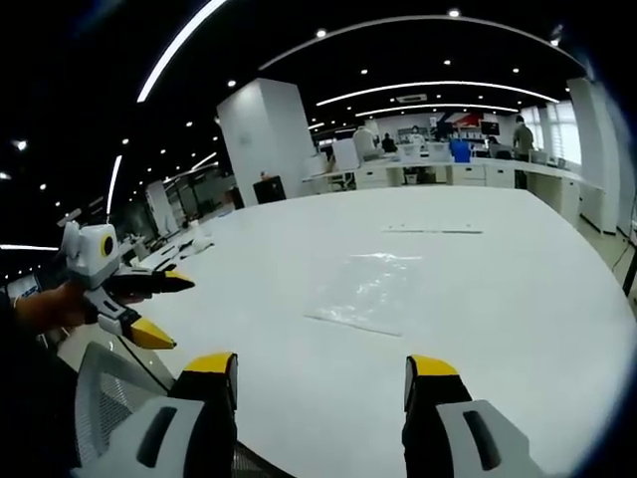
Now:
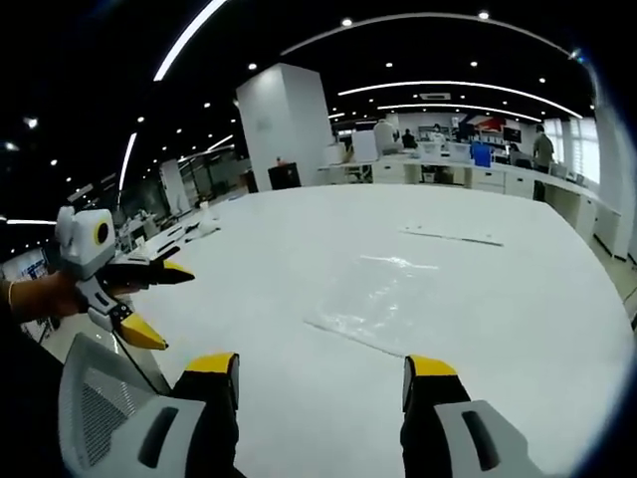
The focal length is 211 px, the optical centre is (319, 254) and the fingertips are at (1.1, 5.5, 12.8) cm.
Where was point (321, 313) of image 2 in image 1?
[316, 307]
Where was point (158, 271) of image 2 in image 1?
[161, 280]
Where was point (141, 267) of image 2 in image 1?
[145, 277]
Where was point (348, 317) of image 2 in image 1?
[343, 307]
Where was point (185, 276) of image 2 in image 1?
[186, 283]
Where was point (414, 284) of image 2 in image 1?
[403, 276]
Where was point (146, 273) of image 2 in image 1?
[150, 282]
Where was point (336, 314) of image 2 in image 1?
[331, 306]
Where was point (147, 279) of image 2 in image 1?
[150, 289]
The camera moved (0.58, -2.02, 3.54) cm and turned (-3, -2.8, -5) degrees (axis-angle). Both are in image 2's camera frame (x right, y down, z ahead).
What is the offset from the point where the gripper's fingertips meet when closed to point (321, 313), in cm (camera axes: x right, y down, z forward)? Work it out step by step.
Match in image 1: (316, 307)
Lens distortion: small
Without the rotation = (316, 307) rotated by (3, 2.8, 5) degrees = (322, 295)
Parallax in y = 295 - 313 = -18 px
Pixels from centre = 295 - 254 = 41 px
Depth = (focal length * move down - pixels from centre * move ahead) / parallax = (211 * (-2.02) - 41 * 3.54) / (-18) = (-426.22 - 145.14) / (-18) = -571.36 / (-18) = 31.7 cm
Right of the camera: about 0.3 cm
Down from the camera: about 9.1 cm
Offset = (right, down, depth) - fingertips = (0.3, 9.1, 31.7) - (1.1, 5.5, 12.8) = (-0.8, 3.6, 18.9) cm
Would closing now pinch that exact spot? no
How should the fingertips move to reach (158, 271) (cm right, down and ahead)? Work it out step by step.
Match in image 1: (161, 280)
Lens distortion: too large to triangulate
Depth by eye: about 21.9 cm
Right of the camera: about -21.4 cm
Down from the camera: about 2.3 cm
Offset = (right, down, depth) - fingertips = (-21.4, 2.3, 21.9) - (1.1, 5.5, 12.8) = (-22.5, -3.2, 9.1) cm
Would closing now pinch that exact spot? no
